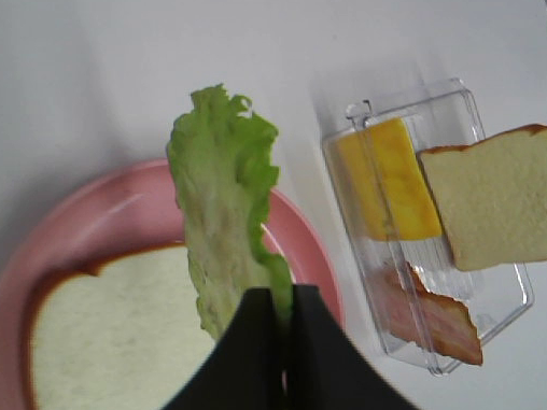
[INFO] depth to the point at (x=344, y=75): 424 millimeters.
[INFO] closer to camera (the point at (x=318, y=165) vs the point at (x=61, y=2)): The point at (x=61, y=2).
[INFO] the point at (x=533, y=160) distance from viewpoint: 391 millimeters.
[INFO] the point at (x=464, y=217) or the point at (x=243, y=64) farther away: The point at (x=464, y=217).
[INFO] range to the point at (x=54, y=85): 296 millimeters.
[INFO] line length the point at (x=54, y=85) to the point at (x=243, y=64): 130 millimeters.
